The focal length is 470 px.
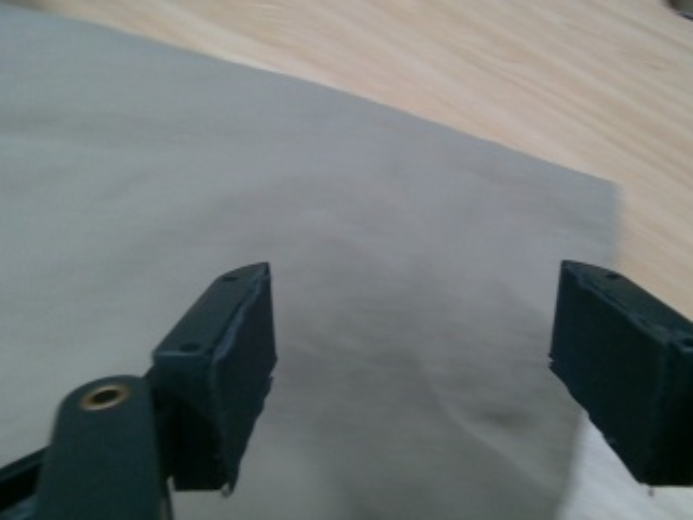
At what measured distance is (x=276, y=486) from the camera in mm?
138

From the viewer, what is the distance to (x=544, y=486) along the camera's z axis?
0.140 meters

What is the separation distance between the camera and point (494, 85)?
250mm

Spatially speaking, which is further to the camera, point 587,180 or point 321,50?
point 321,50

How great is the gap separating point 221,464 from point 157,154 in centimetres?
17.3

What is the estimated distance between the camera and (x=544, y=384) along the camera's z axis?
15.6cm

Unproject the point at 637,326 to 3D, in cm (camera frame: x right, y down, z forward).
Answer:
(4.6, 1.0, 7.1)

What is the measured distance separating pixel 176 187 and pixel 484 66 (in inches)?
7.00

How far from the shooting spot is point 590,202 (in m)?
0.204

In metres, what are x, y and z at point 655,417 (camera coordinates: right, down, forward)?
(0.046, 0.023, 0.067)

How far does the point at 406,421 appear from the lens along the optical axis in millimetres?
149

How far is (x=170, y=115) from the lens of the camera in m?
0.226

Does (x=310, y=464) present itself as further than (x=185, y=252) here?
No

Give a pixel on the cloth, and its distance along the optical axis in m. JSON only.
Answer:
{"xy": [241, 196], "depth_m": 0.199}

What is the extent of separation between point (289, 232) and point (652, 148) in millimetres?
186

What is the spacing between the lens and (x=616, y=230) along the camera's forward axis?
0.195 m

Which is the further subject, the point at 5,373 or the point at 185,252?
the point at 185,252

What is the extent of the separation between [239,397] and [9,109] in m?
0.222
